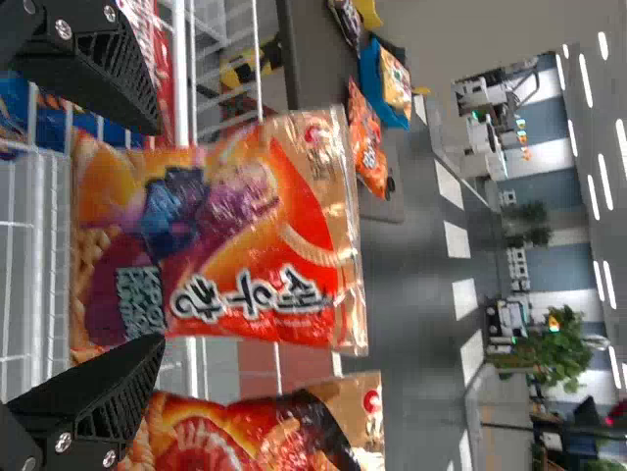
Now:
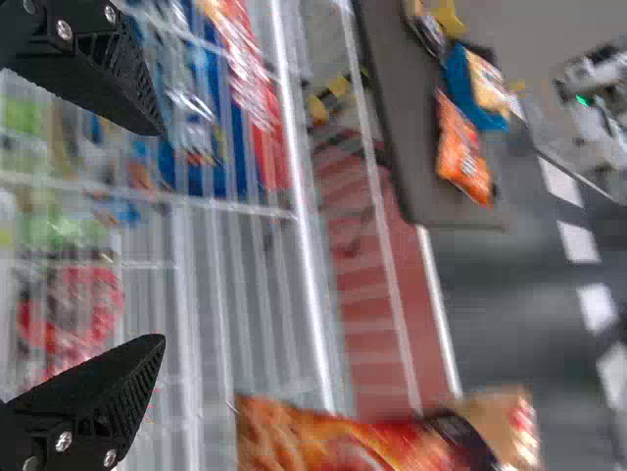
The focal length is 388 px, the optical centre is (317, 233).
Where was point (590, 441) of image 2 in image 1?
[443, 411]
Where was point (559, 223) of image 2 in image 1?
[444, 221]
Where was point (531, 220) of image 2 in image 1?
[421, 216]
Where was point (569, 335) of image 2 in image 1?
[440, 321]
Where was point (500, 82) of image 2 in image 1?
[407, 84]
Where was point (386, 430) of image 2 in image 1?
[242, 412]
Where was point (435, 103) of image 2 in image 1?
[347, 94]
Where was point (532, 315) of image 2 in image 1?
[411, 302]
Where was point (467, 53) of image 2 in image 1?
[381, 49]
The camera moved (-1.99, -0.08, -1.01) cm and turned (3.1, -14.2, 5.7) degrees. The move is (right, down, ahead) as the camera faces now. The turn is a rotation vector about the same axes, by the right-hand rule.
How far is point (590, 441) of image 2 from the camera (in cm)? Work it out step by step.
Same point in image 1: (443, 411)
Lens distortion: small
Corrected for the turn = (443, 411) rotated by (-3.1, 14.2, -5.7) degrees = (589, 442)
Parallax in x = 589 - 590 = -1 px, too small to triangulate
Estimated depth ≈ 358.5 cm
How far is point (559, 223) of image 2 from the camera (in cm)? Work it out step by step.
Same point in image 1: (444, 221)
Lens distortion: small
Corrected for the turn = (444, 221) rotated by (-3.1, 14.2, -5.7) degrees = (561, 223)
Parallax in x = 561 - 559 = 2 px, too small to triangulate
Estimated depth ≈ 496.0 cm
